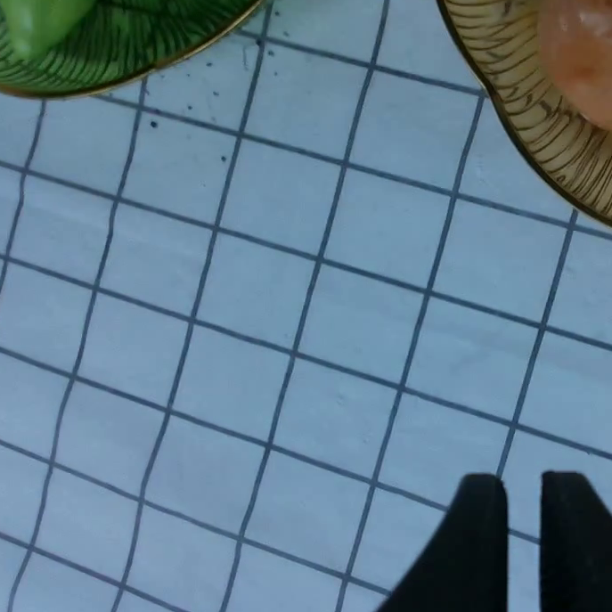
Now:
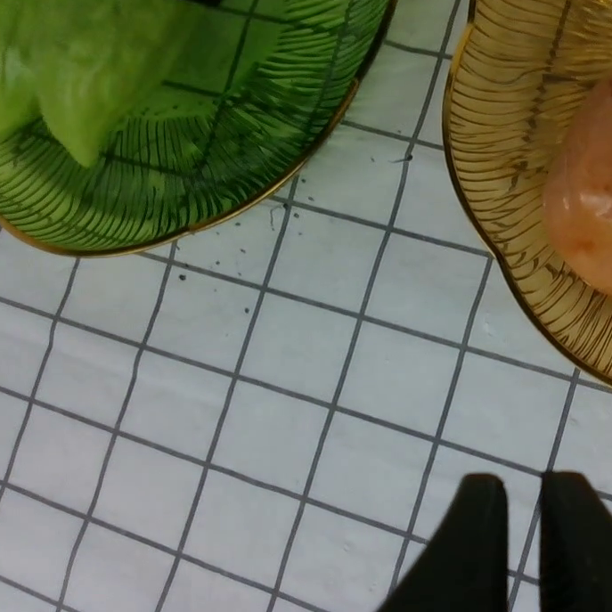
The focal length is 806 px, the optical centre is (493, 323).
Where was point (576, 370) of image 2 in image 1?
[573, 212]
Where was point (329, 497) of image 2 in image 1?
[319, 351]
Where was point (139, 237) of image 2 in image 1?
[104, 79]
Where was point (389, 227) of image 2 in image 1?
[372, 64]
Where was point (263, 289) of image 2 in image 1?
[239, 136]
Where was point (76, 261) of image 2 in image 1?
[41, 107]
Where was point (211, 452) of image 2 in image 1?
[196, 308]
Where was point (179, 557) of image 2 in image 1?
[169, 413]
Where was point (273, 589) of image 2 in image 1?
[267, 442]
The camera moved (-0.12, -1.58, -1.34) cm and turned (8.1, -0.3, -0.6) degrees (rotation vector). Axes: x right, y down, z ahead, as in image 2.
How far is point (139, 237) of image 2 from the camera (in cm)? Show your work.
Match in image 1: (104, 79)
Lens distortion: small
Corrected for the turn = (104, 79) rotated by (-8.1, 0.3, 0.6) degrees = (123, 196)
Parallax in y = 196 - 237 = -41 px
Pixels from centre = 196 - 323 = -127 px
Depth = (focal length * move down - pixels from centre * move ahead) / parallax = (806 * (-1.58) - (-127) * (-1.34)) / (-41) = (-1273.48 - 170.18) / (-41) = -1443.66 / (-41) = 35.2 cm
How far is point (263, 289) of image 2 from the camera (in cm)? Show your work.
Match in image 1: (239, 136)
Lens distortion: small
Corrected for the turn = (239, 136) rotated by (-8.1, 0.3, 0.6) degrees = (251, 251)
Parallax in y = 251 - 289 = -38 px
Pixels from centre = 251 - 323 = -72 px
Depth = (focal length * move down - pixels from centre * move ahead) / parallax = (806 * (-1.58) - (-72) * (-1.34)) / (-38) = (-1273.48 - 96.48) / (-38) = -1369.96 / (-38) = 36.1 cm
